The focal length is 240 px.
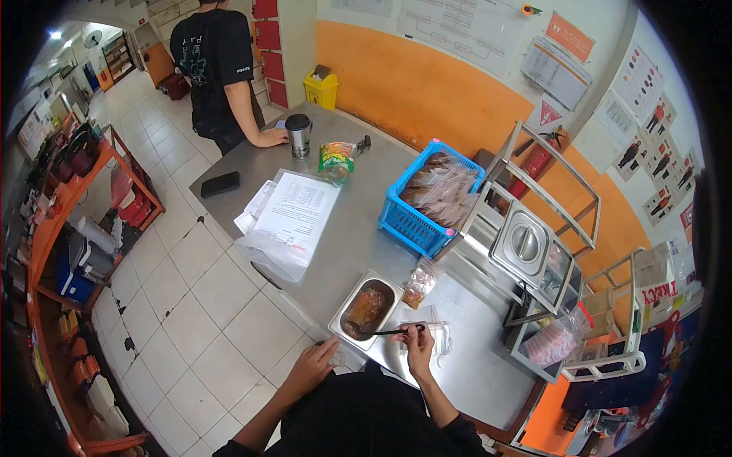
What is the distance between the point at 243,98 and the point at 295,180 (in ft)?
1.21

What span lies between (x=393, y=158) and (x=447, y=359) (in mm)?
743

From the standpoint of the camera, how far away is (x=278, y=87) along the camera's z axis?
204.2cm

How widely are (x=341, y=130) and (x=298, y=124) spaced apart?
269 millimetres

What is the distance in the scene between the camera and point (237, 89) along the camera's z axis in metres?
0.64

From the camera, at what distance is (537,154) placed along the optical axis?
1173 mm

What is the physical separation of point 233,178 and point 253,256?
1.087 feet

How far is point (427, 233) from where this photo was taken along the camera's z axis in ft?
2.36

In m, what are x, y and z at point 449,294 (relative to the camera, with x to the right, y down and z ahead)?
(0.290, 0.201, 0.643)

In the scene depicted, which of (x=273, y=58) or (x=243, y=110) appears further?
(x=273, y=58)

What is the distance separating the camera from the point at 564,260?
25.48 inches

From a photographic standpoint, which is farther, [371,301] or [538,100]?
[538,100]

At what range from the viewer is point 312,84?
6.282 feet

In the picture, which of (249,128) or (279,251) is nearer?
(279,251)

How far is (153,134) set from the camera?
1.98 m

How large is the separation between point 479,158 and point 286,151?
123.4 centimetres

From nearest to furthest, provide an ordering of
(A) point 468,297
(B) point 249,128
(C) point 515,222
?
1. (C) point 515,222
2. (A) point 468,297
3. (B) point 249,128

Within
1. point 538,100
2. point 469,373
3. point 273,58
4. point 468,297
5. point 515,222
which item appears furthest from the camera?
point 273,58

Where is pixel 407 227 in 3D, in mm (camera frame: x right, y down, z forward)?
(177, 1, 739)

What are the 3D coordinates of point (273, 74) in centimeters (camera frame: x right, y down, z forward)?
(-80.6, -155.2, 190.8)

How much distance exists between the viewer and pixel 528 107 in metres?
1.03

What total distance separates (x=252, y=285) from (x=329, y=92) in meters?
1.82

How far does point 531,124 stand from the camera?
1.07 meters
